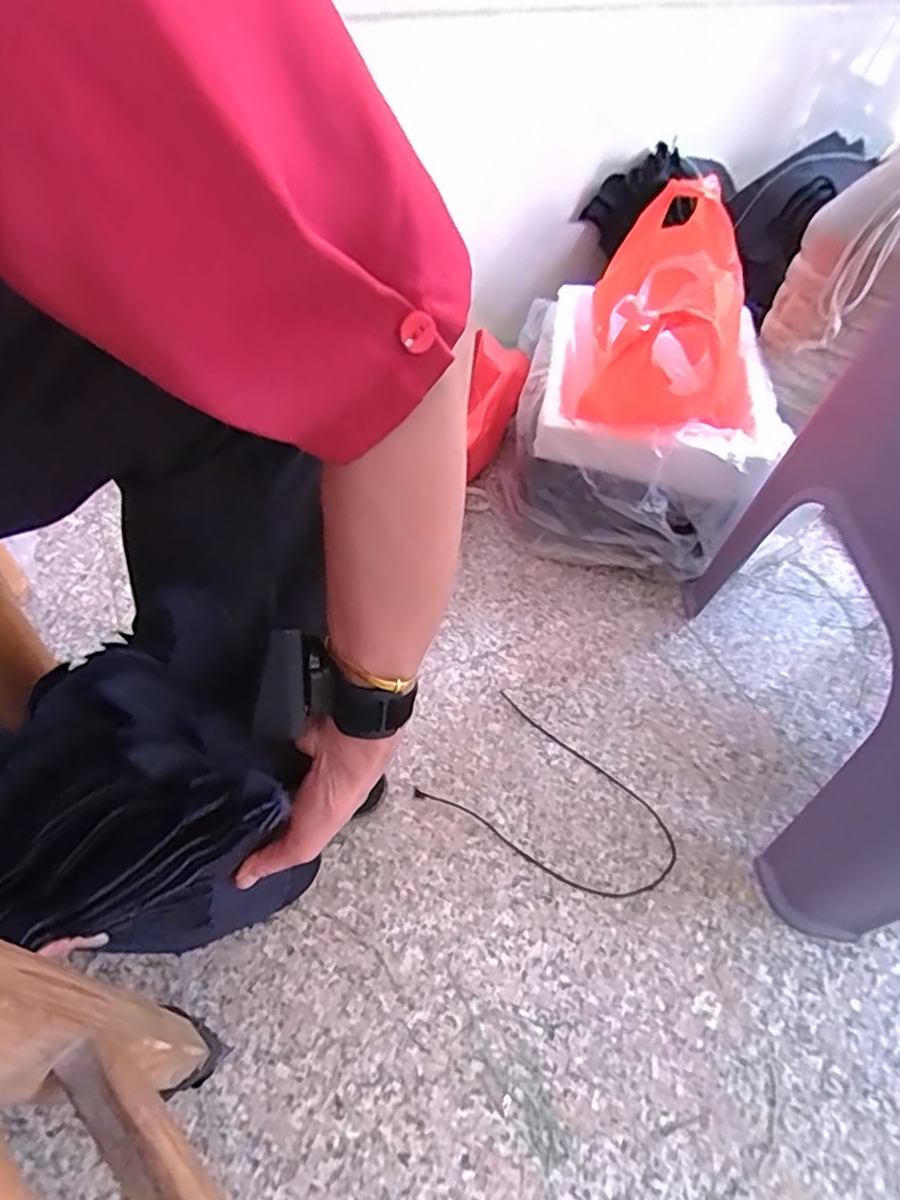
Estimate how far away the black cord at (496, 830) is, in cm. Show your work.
Edge pixels: (414, 789), (677, 861)
Actual size ~ 26.3 cm
Size in the image = sqrt((677 - 414)**2 + (861 - 789)**2) = 273 px
Focal length ~ 640 px
Depth = focal length * actual size / size in the image = 640 * 26.3 / 273 = 61.7 cm
